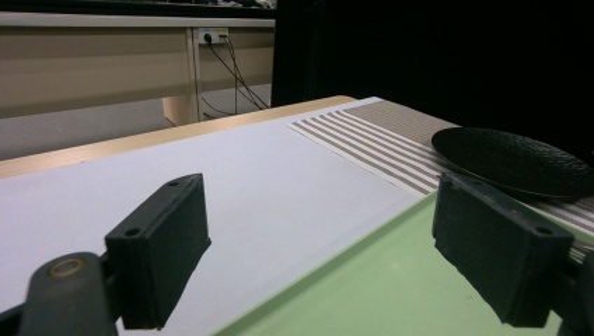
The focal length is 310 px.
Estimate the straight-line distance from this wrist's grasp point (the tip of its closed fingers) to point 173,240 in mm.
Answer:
56

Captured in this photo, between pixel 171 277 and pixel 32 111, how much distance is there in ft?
5.574

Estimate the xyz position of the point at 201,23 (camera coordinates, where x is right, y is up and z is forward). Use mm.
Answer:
(-493, 745, 1551)

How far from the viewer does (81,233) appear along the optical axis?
0.270m

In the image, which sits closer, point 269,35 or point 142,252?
point 142,252

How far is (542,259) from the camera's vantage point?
6.4cm

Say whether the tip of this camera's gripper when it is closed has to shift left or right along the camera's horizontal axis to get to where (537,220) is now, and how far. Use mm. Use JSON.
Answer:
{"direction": "right", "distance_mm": 45}

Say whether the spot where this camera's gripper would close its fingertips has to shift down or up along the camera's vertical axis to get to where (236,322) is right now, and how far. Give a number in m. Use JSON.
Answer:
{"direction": "down", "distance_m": 0.095}

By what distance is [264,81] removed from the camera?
6.701ft

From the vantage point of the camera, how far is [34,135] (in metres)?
1.858

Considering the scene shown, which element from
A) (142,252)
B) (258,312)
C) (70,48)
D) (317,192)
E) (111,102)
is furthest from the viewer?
(111,102)

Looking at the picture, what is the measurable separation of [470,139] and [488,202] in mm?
489

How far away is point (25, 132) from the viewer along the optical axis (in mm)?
1881

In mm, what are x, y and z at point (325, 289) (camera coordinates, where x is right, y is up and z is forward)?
(22, -95, 238)

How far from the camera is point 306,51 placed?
4.760 feet

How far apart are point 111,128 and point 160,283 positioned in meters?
2.367

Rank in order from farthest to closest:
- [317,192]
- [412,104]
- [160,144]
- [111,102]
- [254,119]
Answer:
[111,102] → [412,104] → [254,119] → [160,144] → [317,192]

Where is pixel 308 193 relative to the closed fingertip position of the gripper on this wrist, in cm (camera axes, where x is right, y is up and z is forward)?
(0.4, -2.3, 24.4)

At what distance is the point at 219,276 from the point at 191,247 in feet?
0.568

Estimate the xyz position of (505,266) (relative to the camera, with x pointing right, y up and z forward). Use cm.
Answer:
(4.9, -2.3, 7.1)

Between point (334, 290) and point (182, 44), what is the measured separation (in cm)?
166.9

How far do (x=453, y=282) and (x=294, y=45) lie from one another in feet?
4.730

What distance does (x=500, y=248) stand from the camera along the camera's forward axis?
72mm

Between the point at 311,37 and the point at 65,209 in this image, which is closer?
the point at 65,209

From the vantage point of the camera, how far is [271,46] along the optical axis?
195.6 centimetres

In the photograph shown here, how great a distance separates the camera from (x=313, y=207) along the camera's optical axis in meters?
0.334

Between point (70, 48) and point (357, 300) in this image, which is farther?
point (70, 48)
